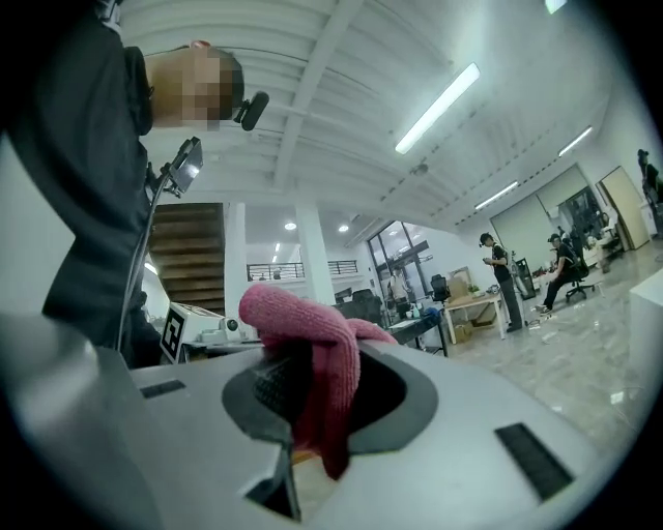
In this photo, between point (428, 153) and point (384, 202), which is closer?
point (428, 153)

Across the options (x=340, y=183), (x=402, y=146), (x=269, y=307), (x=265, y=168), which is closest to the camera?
(x=269, y=307)

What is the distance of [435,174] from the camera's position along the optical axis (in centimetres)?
220.2

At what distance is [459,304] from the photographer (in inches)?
92.86

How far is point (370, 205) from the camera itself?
251.9 cm

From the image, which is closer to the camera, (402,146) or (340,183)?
(402,146)

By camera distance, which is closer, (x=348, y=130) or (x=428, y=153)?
(x=348, y=130)

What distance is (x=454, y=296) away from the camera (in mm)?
4001

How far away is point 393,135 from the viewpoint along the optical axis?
4.940ft

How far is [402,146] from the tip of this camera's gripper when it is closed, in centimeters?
192.4

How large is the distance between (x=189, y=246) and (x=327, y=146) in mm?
2428

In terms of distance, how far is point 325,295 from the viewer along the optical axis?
1.59m

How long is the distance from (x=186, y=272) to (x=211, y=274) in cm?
44.5

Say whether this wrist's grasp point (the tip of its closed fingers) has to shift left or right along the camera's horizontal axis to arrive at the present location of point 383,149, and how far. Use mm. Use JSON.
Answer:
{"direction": "right", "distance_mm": 709}

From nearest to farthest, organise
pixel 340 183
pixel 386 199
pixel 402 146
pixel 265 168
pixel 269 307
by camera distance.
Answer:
pixel 269 307 < pixel 402 146 < pixel 265 168 < pixel 340 183 < pixel 386 199

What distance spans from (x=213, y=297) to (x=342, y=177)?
309.2 centimetres

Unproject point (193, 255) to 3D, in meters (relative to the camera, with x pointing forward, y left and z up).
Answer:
(2.052, 2.205, 0.112)

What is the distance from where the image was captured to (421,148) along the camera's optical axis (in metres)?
1.70

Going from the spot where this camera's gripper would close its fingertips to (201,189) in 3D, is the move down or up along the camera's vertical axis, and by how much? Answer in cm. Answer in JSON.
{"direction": "up", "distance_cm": 87.3}

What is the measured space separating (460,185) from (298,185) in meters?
3.29

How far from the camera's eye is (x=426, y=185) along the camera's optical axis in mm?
2488

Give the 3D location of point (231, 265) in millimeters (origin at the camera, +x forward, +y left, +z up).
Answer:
(1527, 1060, -37)

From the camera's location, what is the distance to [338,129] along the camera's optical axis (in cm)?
139.6

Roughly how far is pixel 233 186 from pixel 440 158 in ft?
9.11

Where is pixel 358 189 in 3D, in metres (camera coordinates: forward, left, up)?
(2.430, -0.486, 1.199)

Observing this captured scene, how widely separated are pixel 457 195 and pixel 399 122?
2.63m

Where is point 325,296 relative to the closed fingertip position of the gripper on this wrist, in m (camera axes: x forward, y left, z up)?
(1.477, 0.032, -0.303)
